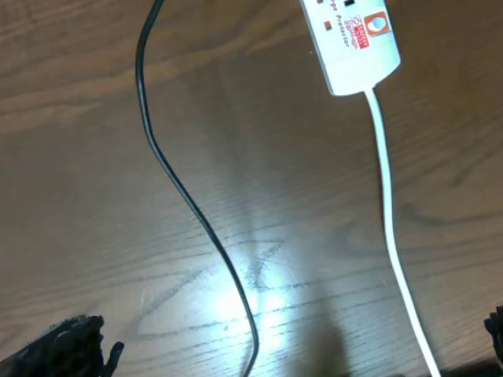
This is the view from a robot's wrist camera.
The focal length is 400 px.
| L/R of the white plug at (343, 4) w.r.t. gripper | right |
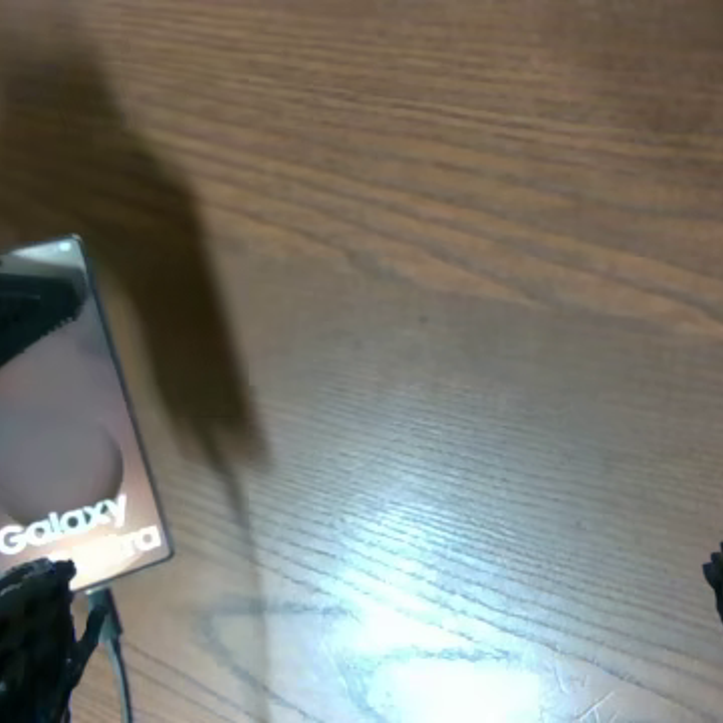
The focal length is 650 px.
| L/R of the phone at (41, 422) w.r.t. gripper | left |
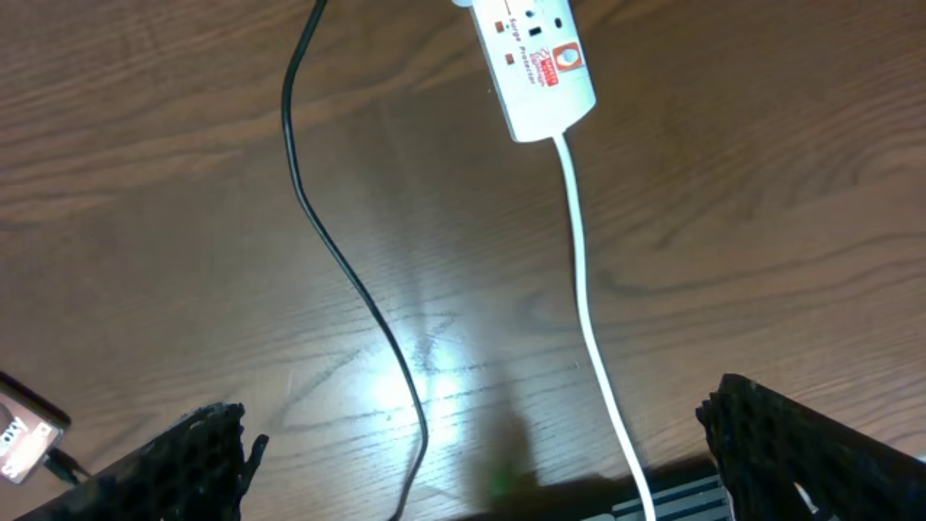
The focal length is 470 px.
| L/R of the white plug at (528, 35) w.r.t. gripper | right |
